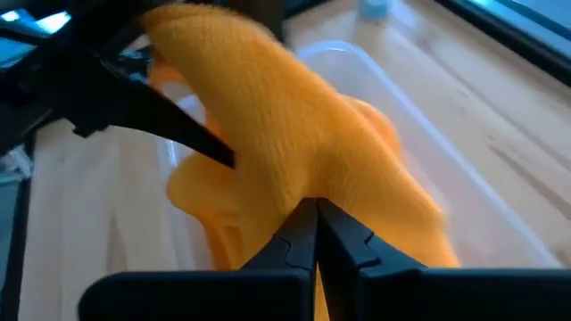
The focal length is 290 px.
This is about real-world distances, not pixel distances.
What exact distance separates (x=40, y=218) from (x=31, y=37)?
258 mm

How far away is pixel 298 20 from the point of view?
541mm

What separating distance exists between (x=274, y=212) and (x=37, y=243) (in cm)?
42.9

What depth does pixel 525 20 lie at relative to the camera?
1.391ft

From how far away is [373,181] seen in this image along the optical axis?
0.117 meters

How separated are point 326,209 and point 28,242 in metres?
0.475

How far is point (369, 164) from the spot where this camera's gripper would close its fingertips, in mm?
28

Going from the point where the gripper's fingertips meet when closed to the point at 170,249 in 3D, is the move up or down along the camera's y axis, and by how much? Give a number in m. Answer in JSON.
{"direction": "down", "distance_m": 0.086}

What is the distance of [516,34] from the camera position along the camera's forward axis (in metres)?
0.412

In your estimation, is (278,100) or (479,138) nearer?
(278,100)

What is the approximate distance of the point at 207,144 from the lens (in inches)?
5.35

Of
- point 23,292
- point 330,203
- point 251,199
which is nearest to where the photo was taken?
point 330,203

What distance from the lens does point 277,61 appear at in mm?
116

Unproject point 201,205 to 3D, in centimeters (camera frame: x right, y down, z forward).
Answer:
(-5.0, 2.5, 16.2)

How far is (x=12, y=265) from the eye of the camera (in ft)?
1.210

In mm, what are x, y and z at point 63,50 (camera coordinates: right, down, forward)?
(-86, -42, 108)

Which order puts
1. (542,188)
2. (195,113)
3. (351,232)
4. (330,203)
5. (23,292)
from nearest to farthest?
(351,232)
(330,203)
(195,113)
(542,188)
(23,292)

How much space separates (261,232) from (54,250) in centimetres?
39.1

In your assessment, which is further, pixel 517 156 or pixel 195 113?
pixel 517 156

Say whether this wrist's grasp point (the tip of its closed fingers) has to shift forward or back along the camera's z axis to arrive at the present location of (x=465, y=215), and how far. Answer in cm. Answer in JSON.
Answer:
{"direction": "forward", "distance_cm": 19.8}

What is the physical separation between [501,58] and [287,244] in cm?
48.6

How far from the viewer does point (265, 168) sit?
0.382ft

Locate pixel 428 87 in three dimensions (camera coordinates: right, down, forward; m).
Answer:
(0.193, -0.104, 0.405)

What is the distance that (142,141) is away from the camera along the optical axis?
0.445 m

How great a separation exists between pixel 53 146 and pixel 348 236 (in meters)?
0.573

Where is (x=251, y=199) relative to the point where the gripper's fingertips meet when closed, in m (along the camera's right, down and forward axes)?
(-0.028, -0.002, 0.016)

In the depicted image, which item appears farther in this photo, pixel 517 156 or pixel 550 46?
pixel 550 46
